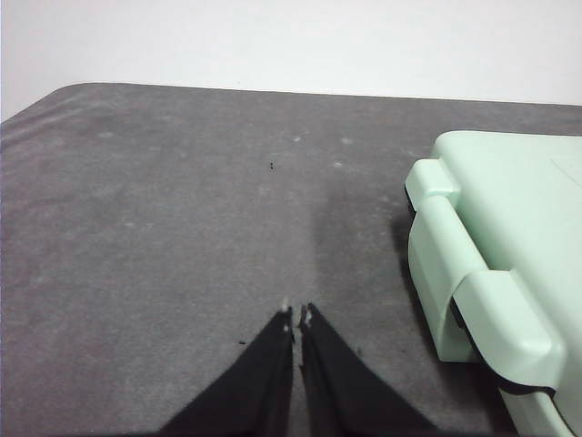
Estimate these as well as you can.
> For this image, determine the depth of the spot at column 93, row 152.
Maybe 45.8 centimetres.
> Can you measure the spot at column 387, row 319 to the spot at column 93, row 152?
About 36.7 centimetres apart.
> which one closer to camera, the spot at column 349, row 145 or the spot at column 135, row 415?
The closer one is the spot at column 135, row 415.
